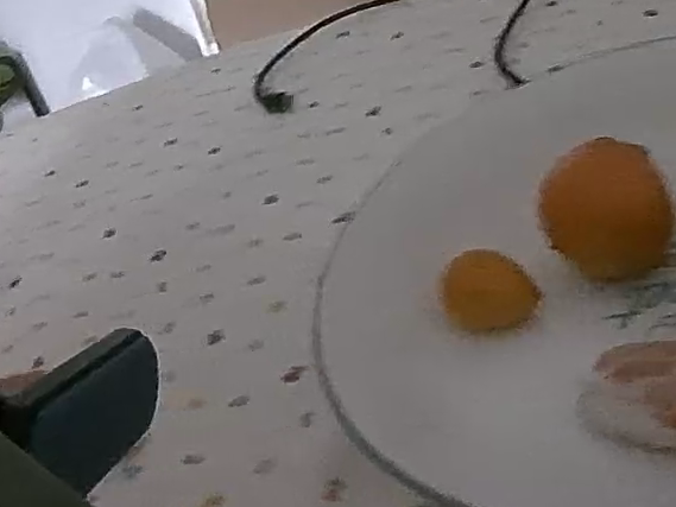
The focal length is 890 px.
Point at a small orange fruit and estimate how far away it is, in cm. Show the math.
Position in the image: (602, 198)
Edge pixels: (578, 147), (634, 276)
Apparent size = √((634 - 578)² + (276 - 147)²) = 141 px
Physical size ≈ 4.1 cm
Depth = focal length · physical size / apparent size = 890 · 4.1 / 141 = 25.9 cm
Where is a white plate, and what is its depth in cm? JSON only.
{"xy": [477, 419], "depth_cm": 21.9}
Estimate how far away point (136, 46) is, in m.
1.66
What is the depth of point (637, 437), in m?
0.19
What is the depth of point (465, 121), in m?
0.31
